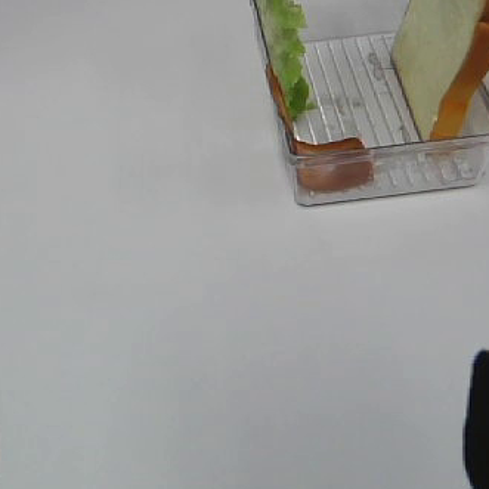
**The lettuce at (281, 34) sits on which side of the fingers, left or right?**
right

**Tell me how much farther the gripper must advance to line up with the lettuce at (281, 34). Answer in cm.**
38.8

